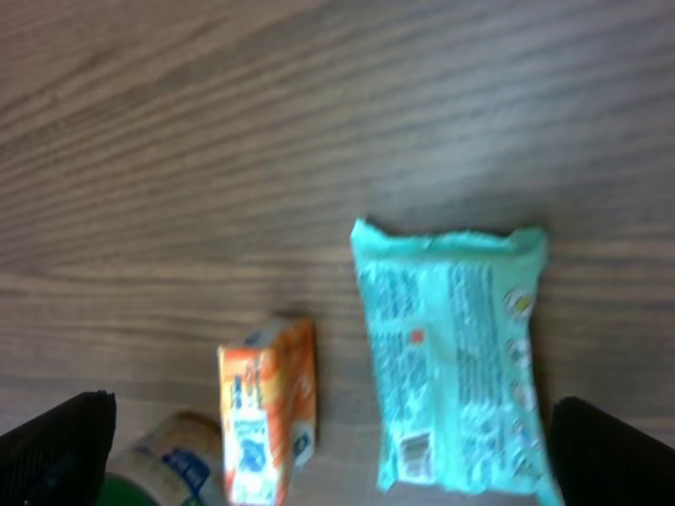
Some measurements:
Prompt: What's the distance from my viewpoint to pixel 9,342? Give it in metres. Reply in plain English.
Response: Roughly 0.306 metres from the viewpoint.

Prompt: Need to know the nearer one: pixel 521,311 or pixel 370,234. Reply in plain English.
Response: It looks like pixel 521,311 is nearer.

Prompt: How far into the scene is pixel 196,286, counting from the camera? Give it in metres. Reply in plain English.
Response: Roughly 0.251 metres.

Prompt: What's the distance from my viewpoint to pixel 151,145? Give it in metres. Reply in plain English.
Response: 0.247 metres or so.

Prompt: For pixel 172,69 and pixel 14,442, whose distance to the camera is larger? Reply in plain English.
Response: Pixel 172,69 is the farther one.

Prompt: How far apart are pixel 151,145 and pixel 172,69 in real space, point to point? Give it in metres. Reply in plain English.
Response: Around 0.042 metres, point to point.

